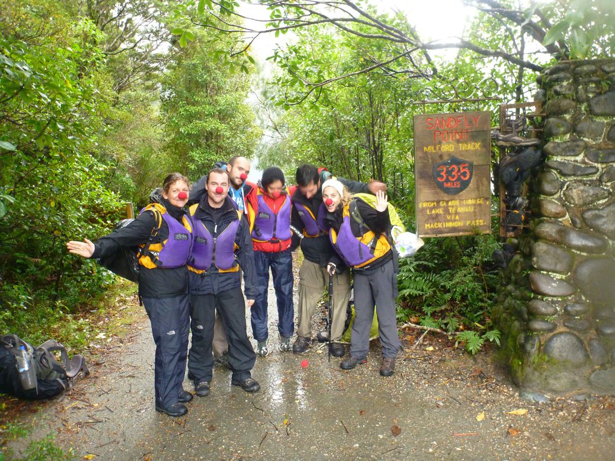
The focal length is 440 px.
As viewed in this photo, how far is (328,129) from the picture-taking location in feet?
29.2

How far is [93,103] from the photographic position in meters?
6.32

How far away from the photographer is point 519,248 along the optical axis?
174 inches

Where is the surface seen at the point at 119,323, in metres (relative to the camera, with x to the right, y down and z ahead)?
(-2.83, 1.40, 6.71)

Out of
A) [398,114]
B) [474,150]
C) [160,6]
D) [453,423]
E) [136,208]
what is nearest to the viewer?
[453,423]

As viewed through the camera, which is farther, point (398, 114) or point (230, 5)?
point (398, 114)

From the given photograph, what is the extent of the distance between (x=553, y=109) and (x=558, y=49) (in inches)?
24.0

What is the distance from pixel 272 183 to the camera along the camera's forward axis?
470 cm

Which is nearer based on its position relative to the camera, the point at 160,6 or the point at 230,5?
the point at 230,5

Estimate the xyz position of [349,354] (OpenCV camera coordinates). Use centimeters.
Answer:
(46, 137, 492)

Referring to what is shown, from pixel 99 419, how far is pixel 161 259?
154cm

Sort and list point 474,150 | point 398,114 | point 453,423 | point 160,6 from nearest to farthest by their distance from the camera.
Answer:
point 453,423, point 474,150, point 398,114, point 160,6

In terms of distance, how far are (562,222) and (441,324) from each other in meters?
1.82

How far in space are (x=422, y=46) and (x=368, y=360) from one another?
10.8 feet

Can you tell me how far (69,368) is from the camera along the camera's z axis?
15.1 feet

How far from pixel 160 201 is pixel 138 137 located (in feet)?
40.5

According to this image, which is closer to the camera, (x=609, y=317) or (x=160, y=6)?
(x=609, y=317)

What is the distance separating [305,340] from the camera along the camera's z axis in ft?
17.2

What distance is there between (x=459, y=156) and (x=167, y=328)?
10.6ft

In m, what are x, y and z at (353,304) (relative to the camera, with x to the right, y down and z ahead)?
(0.52, 0.83, 5.02)

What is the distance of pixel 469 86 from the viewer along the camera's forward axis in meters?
5.32

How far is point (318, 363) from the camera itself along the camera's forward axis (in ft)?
15.9

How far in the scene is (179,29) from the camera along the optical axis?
402 cm
